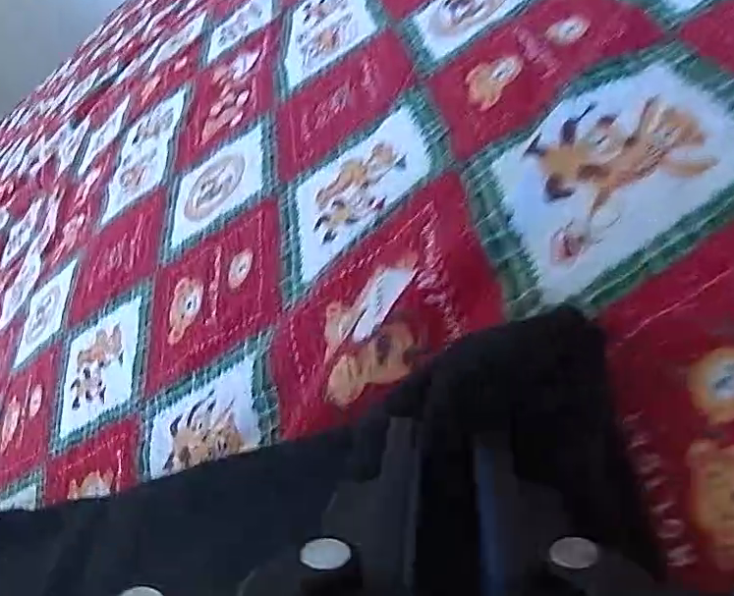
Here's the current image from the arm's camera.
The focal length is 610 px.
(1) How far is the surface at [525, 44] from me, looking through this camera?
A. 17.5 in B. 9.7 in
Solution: B. 9.7 in
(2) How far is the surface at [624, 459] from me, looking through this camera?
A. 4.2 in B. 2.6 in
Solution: A. 4.2 in
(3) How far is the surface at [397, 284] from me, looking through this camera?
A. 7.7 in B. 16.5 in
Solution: A. 7.7 in
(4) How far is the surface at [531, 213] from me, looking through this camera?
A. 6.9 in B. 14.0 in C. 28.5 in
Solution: A. 6.9 in
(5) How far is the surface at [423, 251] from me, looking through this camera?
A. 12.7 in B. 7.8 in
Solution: B. 7.8 in
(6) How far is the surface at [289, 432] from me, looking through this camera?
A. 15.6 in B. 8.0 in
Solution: B. 8.0 in
